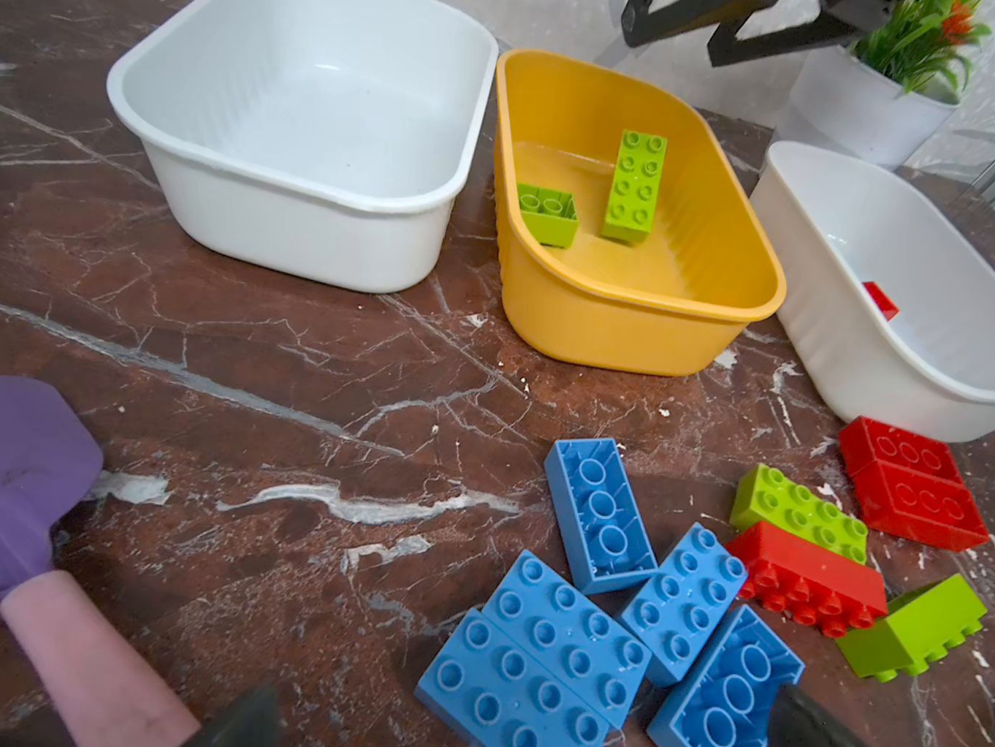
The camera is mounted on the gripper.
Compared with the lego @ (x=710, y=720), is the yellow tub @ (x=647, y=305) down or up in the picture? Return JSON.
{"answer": "up"}

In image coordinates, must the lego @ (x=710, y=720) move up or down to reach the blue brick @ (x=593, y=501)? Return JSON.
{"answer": "up"}

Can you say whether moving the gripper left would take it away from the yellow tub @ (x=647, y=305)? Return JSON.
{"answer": true}

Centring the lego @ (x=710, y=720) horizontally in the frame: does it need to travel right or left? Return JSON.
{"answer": "left"}

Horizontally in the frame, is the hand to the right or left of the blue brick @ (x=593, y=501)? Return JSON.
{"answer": "left"}

